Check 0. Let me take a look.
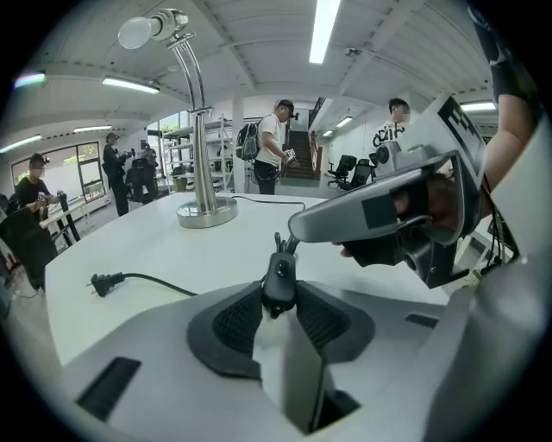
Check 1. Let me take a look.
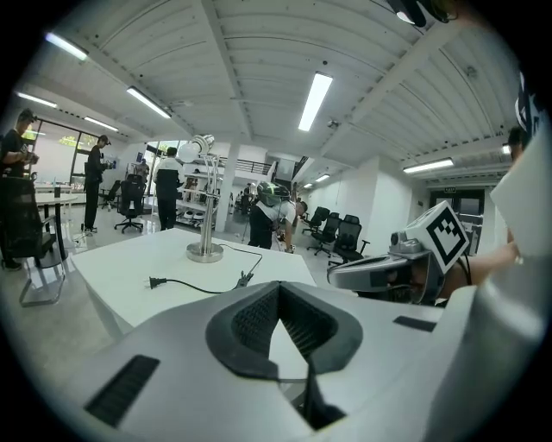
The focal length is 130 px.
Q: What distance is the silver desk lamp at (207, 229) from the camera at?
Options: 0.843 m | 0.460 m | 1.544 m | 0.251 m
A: 0.460 m
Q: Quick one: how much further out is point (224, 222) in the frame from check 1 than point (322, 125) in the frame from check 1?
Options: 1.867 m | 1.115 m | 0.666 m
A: 1.115 m
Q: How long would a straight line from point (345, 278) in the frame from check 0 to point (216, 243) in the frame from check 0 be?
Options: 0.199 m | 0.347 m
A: 0.199 m
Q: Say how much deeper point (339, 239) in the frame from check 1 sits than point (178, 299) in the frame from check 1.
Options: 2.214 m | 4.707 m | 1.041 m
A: 2.214 m
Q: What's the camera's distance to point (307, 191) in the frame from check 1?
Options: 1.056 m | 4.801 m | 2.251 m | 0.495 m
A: 4.801 m
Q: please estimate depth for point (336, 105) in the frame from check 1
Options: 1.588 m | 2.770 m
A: 1.588 m
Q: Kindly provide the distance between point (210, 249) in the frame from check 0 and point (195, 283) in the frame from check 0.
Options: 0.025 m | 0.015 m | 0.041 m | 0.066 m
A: 0.066 m
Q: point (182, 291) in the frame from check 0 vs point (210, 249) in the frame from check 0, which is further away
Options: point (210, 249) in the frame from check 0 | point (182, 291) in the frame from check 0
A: point (210, 249) in the frame from check 0
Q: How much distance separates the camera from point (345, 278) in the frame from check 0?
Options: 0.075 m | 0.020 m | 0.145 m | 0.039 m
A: 0.145 m
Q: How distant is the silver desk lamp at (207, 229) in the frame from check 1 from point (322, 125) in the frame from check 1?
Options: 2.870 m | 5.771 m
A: 2.870 m
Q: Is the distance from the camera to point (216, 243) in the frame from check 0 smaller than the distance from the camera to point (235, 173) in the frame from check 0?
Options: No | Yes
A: Yes
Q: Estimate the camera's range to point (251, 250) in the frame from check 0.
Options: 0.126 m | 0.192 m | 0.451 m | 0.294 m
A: 0.192 m
